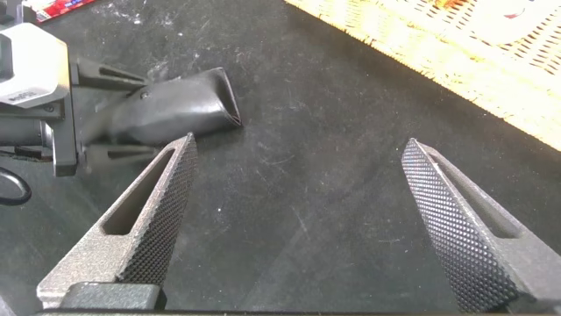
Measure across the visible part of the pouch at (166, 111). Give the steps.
Real size ≈ 16.0 cm
Edge pixels: (87, 130), (234, 96)
Size in pixels = sqrt((234 - 87)^2 + (130 - 96)^2) = 151 px
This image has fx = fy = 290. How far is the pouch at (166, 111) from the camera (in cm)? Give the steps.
Depth = focal length * real size / size in pixels = 290 * 16.0 / 151 = 30.7 cm
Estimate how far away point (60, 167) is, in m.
0.240
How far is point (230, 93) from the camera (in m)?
0.306
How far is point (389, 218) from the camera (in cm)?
25.7
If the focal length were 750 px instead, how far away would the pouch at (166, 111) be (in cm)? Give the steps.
Depth = focal length * real size / size in pixels = 750 * 16.0 / 151 = 79.5 cm
